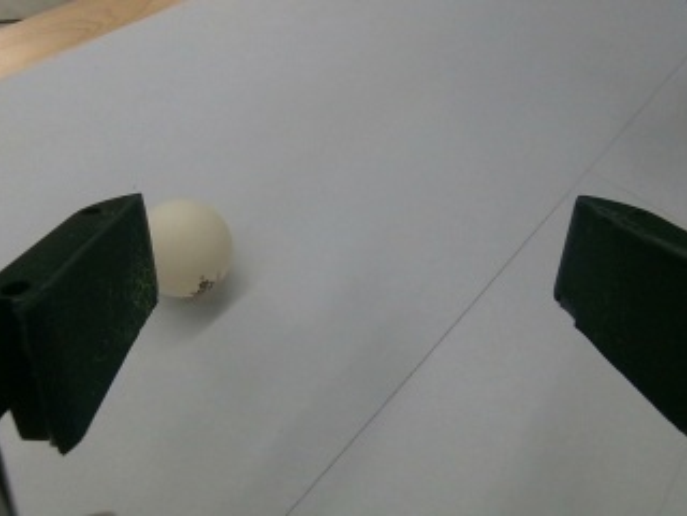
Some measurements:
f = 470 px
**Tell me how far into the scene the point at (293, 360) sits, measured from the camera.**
Approximately 18.3 centimeters

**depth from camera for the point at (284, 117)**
Approximately 27.1 centimeters

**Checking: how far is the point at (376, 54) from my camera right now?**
Approximately 31.5 centimeters

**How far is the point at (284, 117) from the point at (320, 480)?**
Approximately 19.6 centimeters

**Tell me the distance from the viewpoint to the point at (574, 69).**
Approximately 32.2 centimeters

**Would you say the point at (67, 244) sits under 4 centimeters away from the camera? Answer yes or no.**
No

